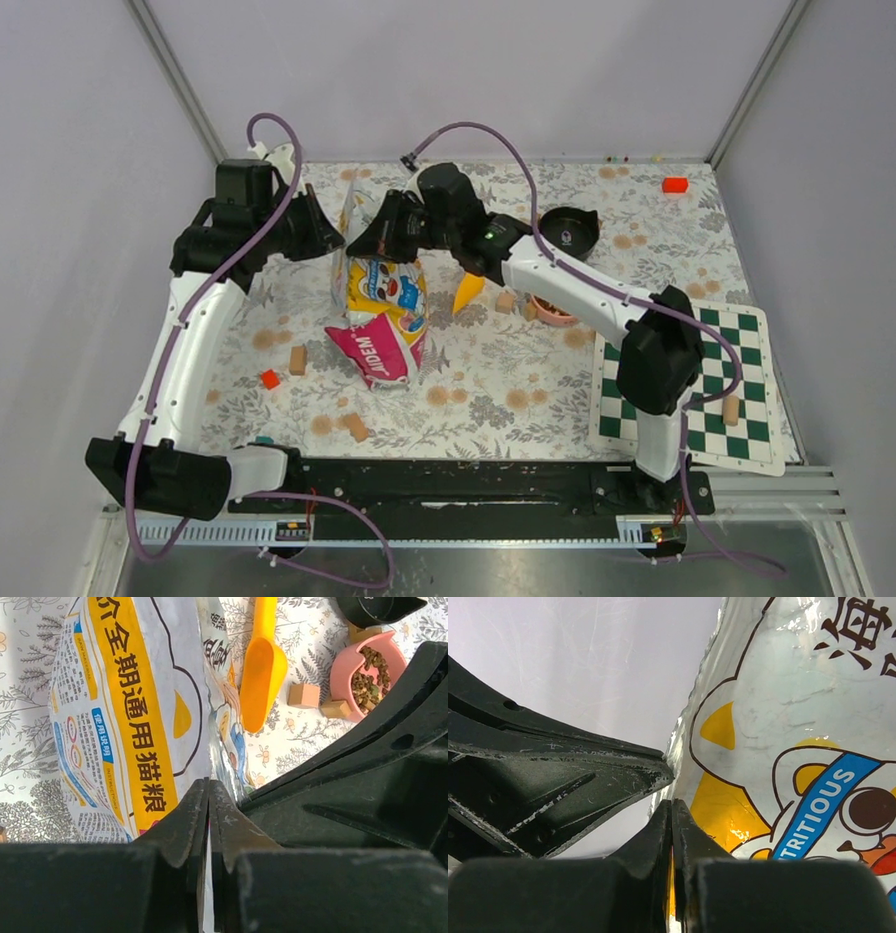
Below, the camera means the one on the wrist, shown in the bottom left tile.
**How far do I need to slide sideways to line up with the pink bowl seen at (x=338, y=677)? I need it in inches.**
Roughly 7.1 inches to the right for the pink bowl seen at (x=338, y=677).

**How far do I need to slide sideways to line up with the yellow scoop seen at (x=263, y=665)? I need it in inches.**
Roughly 2.5 inches to the right for the yellow scoop seen at (x=263, y=665).

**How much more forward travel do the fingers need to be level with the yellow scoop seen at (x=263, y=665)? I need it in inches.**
Around 10.6 inches forward.

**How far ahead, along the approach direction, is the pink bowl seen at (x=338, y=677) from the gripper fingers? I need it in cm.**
30.6 centimeters from the fingertips.

